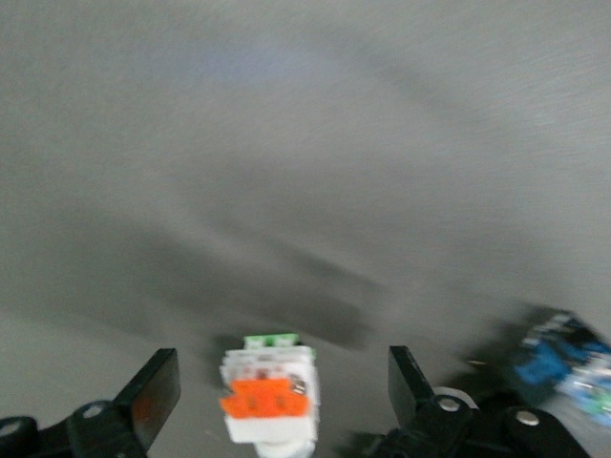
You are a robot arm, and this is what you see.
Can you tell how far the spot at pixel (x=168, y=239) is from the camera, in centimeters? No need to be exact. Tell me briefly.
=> The spot at pixel (x=168, y=239) sits about 16 cm away.
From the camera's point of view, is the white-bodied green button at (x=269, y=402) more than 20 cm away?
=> no
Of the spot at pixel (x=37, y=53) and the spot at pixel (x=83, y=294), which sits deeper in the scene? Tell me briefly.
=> the spot at pixel (x=83, y=294)
